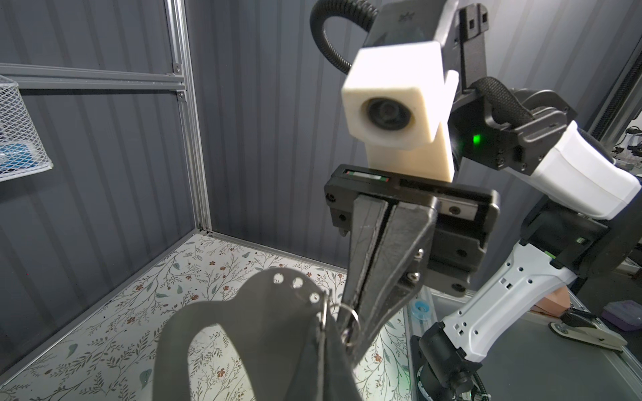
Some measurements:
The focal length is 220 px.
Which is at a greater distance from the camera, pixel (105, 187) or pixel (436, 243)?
pixel (105, 187)
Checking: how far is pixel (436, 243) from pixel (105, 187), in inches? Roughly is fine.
27 inches
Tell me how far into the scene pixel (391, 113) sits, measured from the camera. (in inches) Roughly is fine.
3 inches
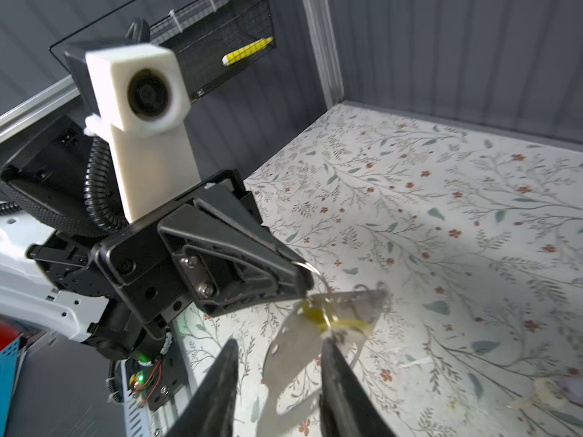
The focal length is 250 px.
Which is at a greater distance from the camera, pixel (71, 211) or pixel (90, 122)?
pixel (71, 211)
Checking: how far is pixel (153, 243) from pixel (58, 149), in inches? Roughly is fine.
4 inches
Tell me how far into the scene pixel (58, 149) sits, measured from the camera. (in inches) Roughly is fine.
6 inches
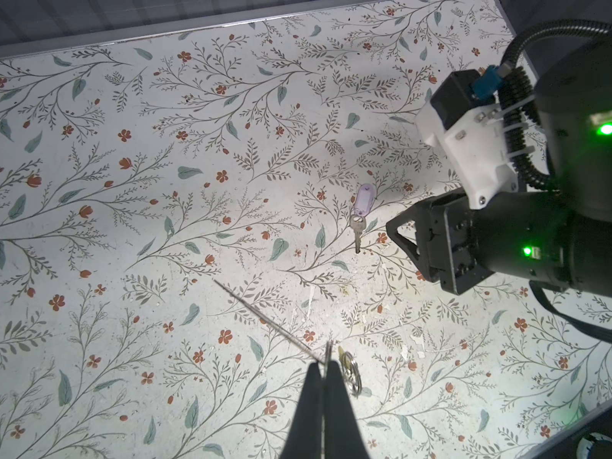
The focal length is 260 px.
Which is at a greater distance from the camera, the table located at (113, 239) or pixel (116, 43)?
pixel (116, 43)
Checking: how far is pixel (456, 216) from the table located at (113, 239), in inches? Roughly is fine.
15 inches
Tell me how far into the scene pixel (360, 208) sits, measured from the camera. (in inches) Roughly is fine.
15 inches
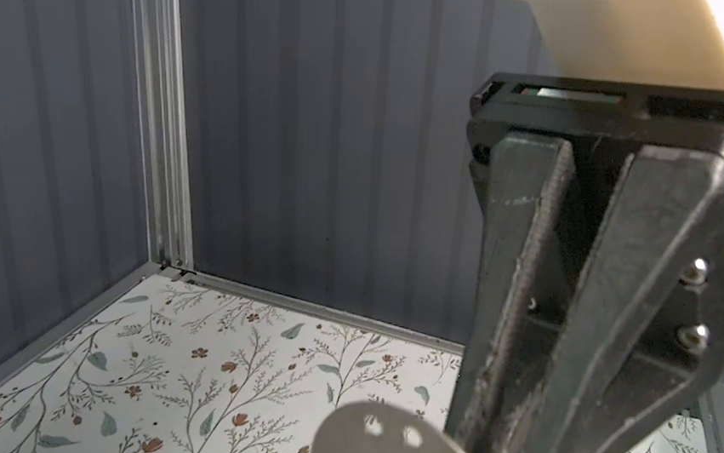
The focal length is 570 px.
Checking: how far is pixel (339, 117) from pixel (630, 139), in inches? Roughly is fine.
24 inches
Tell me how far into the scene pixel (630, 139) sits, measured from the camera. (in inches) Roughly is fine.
5 inches
